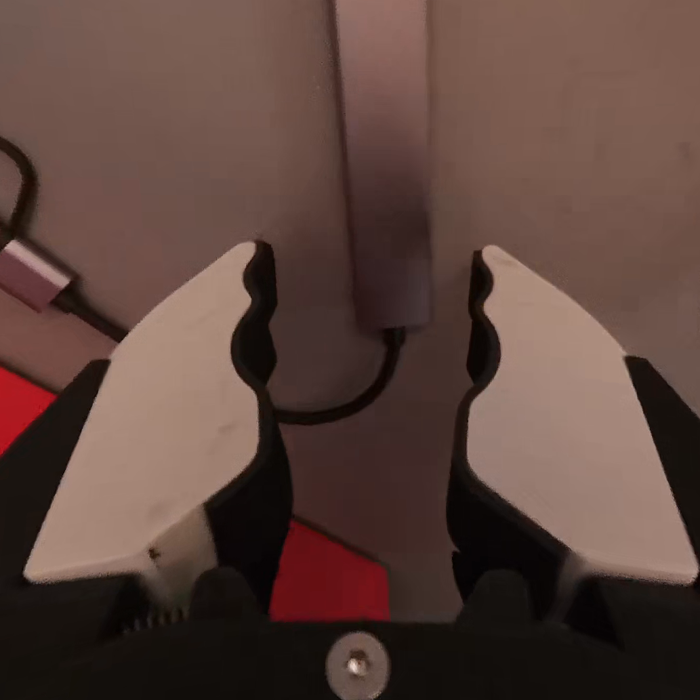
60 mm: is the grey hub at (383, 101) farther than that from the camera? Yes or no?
yes
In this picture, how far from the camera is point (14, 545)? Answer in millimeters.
69 mm
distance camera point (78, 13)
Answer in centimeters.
12.1 cm
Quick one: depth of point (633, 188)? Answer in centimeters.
13.5 cm
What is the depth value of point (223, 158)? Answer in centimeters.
14.0 cm
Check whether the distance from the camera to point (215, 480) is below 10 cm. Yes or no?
yes
